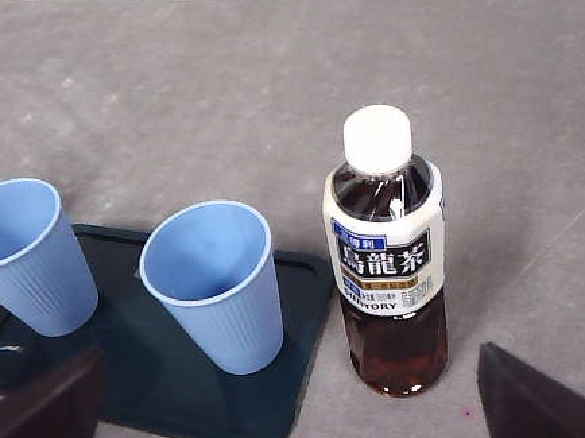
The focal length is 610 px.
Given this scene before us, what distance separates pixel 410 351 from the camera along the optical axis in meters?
0.364

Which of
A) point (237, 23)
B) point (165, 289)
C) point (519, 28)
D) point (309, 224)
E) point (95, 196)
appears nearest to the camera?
point (165, 289)

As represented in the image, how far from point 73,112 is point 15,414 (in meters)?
0.631

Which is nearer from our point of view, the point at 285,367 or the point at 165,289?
the point at 165,289

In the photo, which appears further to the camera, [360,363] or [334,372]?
[334,372]

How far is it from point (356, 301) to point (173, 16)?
0.568 m

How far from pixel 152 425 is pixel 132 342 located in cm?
7.1

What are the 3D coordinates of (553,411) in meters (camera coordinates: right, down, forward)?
(0.039, 0.029, 0.092)

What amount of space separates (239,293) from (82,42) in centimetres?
54.9

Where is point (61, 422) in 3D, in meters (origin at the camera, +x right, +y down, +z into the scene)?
(-0.039, 0.034, 0.102)

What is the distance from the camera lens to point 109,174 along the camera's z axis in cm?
59.6

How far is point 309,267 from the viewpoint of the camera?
47.9cm

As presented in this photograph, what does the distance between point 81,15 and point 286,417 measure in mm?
641

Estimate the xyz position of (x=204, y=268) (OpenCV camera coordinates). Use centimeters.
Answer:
(-6.2, 3.5, 42.7)

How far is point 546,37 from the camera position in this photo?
2.050 feet

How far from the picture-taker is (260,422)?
401 millimetres

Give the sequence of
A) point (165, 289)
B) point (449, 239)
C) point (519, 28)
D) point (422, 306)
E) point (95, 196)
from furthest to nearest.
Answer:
point (519, 28)
point (95, 196)
point (449, 239)
point (165, 289)
point (422, 306)

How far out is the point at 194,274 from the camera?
422 mm

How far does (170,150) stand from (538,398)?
54.1 centimetres

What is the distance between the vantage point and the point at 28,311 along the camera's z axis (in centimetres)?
44.0

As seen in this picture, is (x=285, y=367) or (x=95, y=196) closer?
(x=285, y=367)

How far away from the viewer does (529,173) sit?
0.510 metres

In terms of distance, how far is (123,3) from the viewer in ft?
2.680
